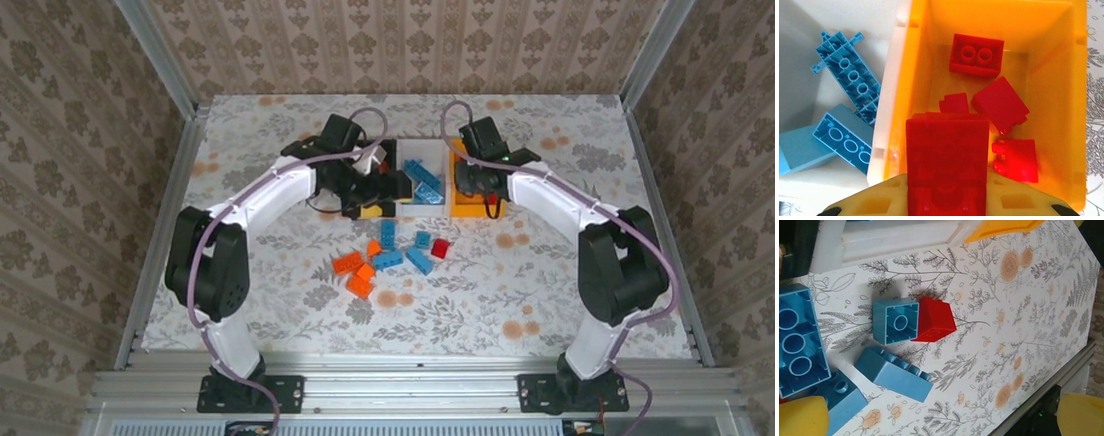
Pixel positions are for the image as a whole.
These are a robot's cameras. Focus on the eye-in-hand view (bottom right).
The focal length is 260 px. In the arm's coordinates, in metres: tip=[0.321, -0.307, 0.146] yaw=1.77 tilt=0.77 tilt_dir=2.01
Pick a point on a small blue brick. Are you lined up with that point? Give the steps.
Small blue brick: at (895, 320)
Where the gripper would land if lowered straight down: (816, 324)
Offset right in the picture ≈ 0.052 m
Offset up in the picture ≈ -0.004 m
Picture right, in the arm's axes = (cos(yaw), sin(yaw)) = (cos(1.77), sin(1.77)) = (-0.198, 0.980)
Picture up, in the arm's axes = (-sin(yaw), cos(yaw)) = (-0.980, -0.198)
Move = offset right · picture right + offset up · picture up = 0.052 · (-0.198, 0.980) + (-0.004) · (-0.980, -0.198) = (-0.006, 0.052) m
Goal = tip + move = (0.321, -0.307) + (-0.006, 0.052) = (0.315, -0.255) m
Distance to move = √((-0.006)² + 0.052²) = 0.052 m
Lined up (within 0.02 m)? 0.052 ≥ 0.02, so no
